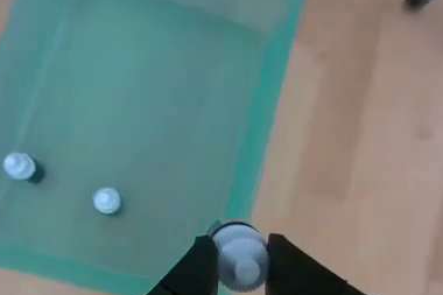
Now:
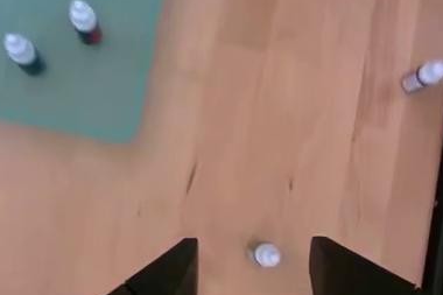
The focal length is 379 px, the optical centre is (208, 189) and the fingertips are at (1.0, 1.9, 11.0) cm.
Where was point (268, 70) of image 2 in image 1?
[344, 223]
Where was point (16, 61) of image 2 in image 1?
[101, 211]
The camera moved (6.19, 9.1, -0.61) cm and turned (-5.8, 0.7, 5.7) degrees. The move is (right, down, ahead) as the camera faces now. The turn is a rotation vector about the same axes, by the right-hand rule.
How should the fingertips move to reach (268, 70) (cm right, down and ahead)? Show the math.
Same point in image 1: (344, 223)
Lens distortion: small
With the camera's turn undone = (344, 223) rotated by (5.8, -0.7, -5.7) degrees = (339, 171)
Parallax in y = 171 - 70 = 101 px
Pixels from centre = 171 - 189 = -18 px
Depth = (focal length * move down - pixels from centre * move ahead) / parallax = (379 * 9.1 - (-18) * (-0.61)) / 101 = (3448.9 - 10.98) / 101 = 3437.92 / 101 = 34.0 cm
Right of the camera = (x - centre x) * depth / focal length = (268 - 208) * 34.0 / 379 = 5.4 cm
Down from the camera = (y - centre y) * depth / focal length = (70 - 189) * 34.0 / 379 = -10.7 cm
Offset = (right, down, depth) - fingertips = (5.4, -10.7, 34.0) - (1.0, 1.9, 11.0) = (4.4, -12.6, 23.0) cm
Between the fingers? no
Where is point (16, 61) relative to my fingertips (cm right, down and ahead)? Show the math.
Same point in image 1: (101, 211)
Lens distortion: small
With the camera's turn undone = (101, 211) rotated by (5.8, -0.7, -5.7) degrees = (97, 183)
Parallax in y = 183 - 61 = 122 px
Pixels from centre = 183 - 189 = -6 px
Depth = (focal length * move down - pixels from centre * move ahead) / parallax = (379 * 9.1 - (-6) * (-0.61)) / 122 = (3448.9 - 3.66) / 122 = 3445.24 / 122 = 28.2 cm
Right of the camera ~ -14.4 cm
Down from the camera ~ -9.7 cm
Offset = (right, down, depth) - fingertips = (-14.4, -9.7, 28.2) - (1.0, 1.9, 11.0) = (-15.4, -11.6, 17.2) cm
Between the fingers? no
